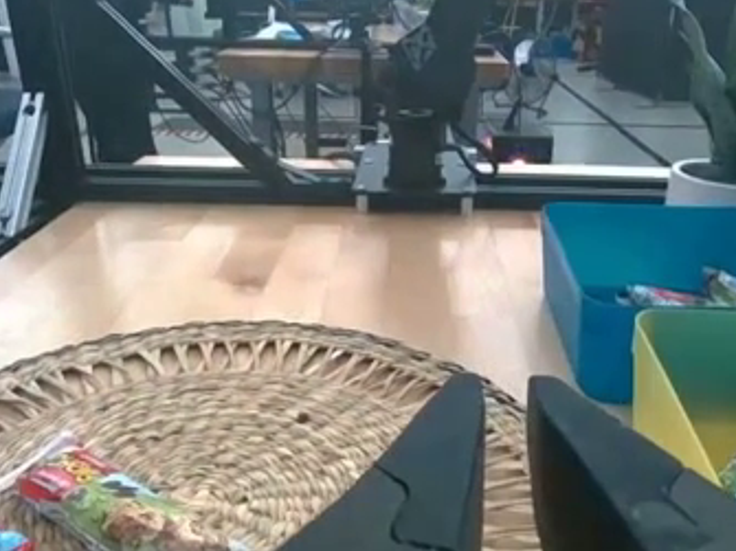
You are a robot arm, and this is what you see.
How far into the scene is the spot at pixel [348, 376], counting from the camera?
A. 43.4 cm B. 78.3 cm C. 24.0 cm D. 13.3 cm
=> A
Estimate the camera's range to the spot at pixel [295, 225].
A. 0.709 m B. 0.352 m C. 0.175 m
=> A
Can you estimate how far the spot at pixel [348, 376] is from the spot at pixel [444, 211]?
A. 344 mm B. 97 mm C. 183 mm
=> A
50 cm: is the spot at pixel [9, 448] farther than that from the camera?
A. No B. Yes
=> A
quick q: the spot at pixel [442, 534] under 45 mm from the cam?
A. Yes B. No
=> B
